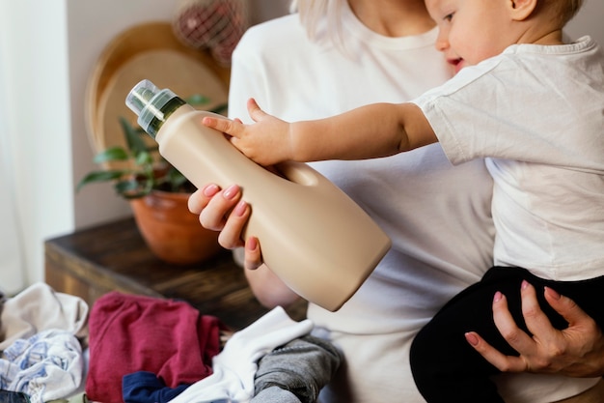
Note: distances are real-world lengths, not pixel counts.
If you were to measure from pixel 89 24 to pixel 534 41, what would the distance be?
1180 millimetres

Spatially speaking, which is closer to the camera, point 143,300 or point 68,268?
point 143,300

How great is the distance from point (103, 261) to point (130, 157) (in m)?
0.23

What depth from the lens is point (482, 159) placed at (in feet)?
2.79

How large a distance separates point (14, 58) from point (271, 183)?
134cm

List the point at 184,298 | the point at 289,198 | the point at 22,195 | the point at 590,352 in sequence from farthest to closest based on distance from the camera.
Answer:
the point at 22,195
the point at 184,298
the point at 590,352
the point at 289,198

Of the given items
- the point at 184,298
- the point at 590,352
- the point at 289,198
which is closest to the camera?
the point at 289,198

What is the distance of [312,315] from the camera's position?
0.91 meters

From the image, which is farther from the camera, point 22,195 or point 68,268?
point 22,195

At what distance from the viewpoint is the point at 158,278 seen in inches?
56.1

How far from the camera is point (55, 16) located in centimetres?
162

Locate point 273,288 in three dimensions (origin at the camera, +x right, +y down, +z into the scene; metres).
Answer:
(-0.04, 0.12, 0.97)

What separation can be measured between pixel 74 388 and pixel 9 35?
1224mm

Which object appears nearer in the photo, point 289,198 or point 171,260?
point 289,198

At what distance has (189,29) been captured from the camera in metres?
1.76

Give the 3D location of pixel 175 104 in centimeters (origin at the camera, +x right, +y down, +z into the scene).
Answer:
(-12, -9, 66)

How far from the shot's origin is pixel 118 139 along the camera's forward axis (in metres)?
1.63

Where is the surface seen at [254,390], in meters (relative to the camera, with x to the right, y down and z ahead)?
(-0.05, 0.20, 0.73)

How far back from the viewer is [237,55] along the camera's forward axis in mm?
917

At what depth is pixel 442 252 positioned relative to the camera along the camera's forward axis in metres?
0.85

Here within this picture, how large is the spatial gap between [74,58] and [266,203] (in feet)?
3.79

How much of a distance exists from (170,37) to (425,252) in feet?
3.79

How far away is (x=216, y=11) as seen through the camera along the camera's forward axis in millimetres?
1734
